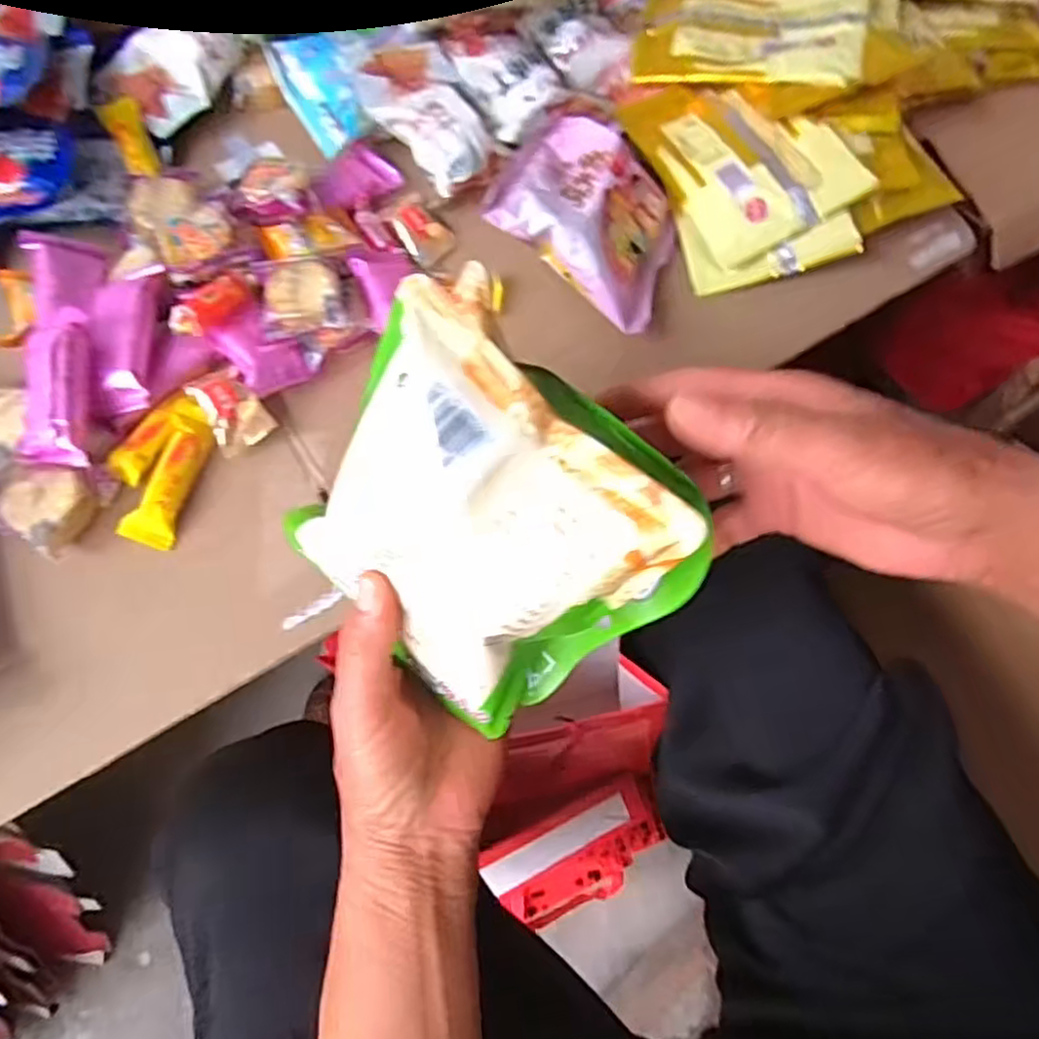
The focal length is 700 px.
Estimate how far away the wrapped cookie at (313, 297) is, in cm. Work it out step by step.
Edges: (262, 298), (346, 298)
True size ≈ 4.9 cm
Apparent size = 346 − 262 = 84 px
Distance = focal length × true size / apparent size = 700 × 4.9 / 84 = 40.8 cm
